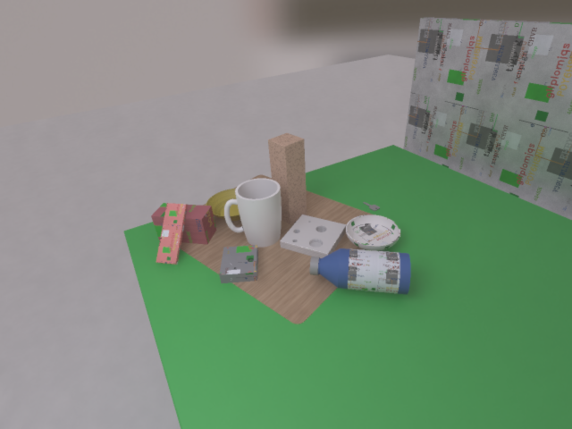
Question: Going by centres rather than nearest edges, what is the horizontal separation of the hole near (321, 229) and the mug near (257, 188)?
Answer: around 0.116m

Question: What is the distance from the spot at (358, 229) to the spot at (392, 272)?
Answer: around 0.180m

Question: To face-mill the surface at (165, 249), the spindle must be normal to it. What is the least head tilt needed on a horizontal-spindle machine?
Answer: around 47 deg

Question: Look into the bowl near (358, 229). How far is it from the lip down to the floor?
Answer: around 0.021m

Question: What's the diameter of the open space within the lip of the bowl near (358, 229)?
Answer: around 0.095m

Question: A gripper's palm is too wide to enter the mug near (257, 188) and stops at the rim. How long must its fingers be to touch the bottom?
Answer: around 0.106m

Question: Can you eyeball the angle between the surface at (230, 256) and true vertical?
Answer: around 90 deg

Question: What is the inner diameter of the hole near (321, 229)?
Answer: around 0.022m

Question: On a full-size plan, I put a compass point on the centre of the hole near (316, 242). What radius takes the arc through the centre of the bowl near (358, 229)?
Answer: around 0.108m

